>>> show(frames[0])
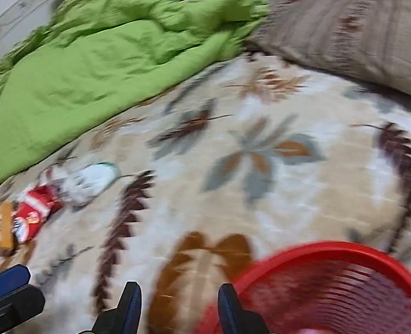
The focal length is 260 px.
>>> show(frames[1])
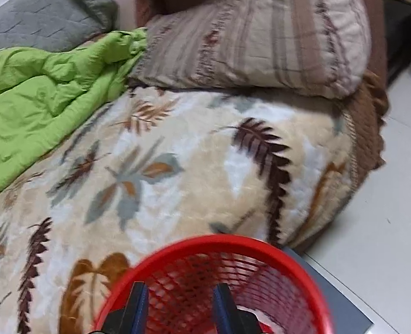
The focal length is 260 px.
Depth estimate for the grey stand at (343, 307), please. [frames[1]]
0.297 meters.
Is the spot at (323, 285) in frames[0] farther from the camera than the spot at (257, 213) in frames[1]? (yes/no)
No.
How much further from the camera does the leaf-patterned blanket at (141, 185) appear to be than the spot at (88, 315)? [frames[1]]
0.116 meters.
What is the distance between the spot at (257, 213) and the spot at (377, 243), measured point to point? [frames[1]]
0.528 meters.
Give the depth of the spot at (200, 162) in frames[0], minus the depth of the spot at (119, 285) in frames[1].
0.133 meters.
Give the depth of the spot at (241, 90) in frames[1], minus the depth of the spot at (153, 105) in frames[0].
-0.149 meters.
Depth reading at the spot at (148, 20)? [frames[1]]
0.836 meters.
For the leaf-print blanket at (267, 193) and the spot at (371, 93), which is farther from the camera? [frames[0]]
The spot at (371, 93).
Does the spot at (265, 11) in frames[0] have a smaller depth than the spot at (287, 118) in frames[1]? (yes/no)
No.
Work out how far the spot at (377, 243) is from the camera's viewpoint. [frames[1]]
0.582 meters.
